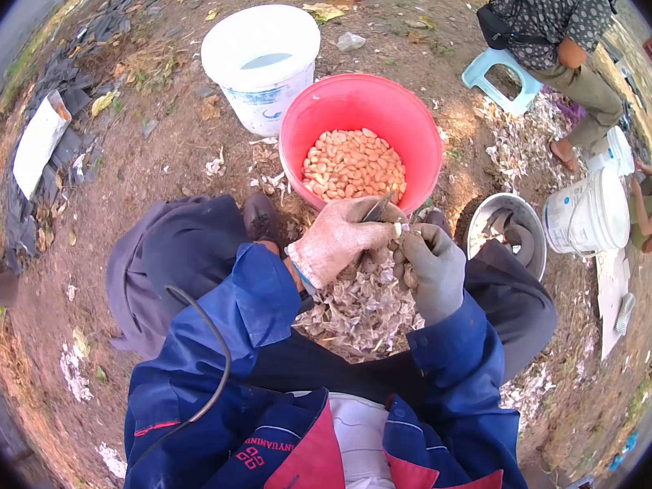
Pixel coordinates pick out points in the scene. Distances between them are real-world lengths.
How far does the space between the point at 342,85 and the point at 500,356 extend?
1.892 feet

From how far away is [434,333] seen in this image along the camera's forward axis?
0.29m

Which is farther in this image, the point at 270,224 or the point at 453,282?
the point at 270,224

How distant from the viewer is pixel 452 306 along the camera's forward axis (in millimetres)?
276

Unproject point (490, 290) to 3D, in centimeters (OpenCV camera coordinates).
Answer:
(29.1, 8.3, 37.7)

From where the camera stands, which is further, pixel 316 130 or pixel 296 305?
pixel 316 130

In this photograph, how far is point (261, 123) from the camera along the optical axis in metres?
0.52

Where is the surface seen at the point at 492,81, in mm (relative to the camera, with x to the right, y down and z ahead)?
(775, -743, 801)

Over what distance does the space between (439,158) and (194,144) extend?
78.9 cm

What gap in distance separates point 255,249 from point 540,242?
0.90 m

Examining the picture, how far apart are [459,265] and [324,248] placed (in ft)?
0.56

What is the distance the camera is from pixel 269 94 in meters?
0.50

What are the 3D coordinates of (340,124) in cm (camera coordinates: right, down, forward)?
(3.7, -31.4, 61.4)

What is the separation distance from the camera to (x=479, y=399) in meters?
0.27

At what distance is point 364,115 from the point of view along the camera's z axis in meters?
0.58

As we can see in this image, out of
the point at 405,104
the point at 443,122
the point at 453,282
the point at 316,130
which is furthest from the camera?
the point at 443,122

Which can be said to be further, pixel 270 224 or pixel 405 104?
pixel 270 224

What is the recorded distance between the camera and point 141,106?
760 millimetres

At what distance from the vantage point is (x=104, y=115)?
71.2cm

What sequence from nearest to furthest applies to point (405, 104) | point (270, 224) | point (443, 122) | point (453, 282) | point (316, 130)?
point (453, 282) < point (405, 104) < point (316, 130) < point (270, 224) < point (443, 122)

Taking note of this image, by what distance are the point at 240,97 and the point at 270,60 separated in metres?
0.12

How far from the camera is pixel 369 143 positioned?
2.043 ft

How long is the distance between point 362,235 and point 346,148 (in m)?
0.41
